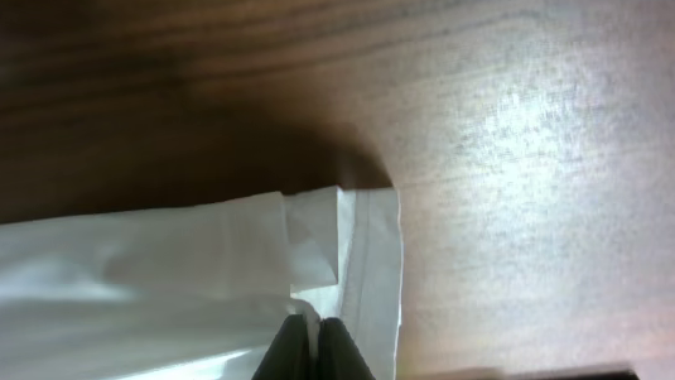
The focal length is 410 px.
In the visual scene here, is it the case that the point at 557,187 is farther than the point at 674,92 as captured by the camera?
Yes

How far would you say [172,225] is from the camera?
0.185 m

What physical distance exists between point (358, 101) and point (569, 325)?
23.8cm

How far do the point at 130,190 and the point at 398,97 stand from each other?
137 millimetres

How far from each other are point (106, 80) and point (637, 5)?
209 mm

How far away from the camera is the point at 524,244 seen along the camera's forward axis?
0.240m

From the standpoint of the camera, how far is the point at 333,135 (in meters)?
0.186

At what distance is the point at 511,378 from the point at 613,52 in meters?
0.277

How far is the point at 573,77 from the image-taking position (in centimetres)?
17.5

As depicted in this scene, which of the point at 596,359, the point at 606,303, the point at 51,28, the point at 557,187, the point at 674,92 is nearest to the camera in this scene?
the point at 51,28

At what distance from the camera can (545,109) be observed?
18.4cm

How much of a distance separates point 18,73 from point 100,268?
0.297 feet

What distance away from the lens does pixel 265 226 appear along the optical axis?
0.606 feet

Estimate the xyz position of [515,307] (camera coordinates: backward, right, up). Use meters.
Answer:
(-0.282, 0.119, -0.079)

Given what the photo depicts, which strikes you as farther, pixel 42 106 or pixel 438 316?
pixel 438 316

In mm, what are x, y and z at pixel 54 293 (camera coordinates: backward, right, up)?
(-186, -135, -49)

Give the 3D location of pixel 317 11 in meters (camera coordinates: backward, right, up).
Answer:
(-0.151, -0.008, 0.066)

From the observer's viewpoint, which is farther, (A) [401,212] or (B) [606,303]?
(B) [606,303]

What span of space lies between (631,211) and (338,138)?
166mm

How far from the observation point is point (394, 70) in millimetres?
168

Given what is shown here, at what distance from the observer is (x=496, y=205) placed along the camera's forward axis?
21.9 centimetres

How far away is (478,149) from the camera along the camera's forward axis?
0.196 meters

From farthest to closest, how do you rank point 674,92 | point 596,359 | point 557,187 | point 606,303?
point 596,359 → point 606,303 → point 557,187 → point 674,92
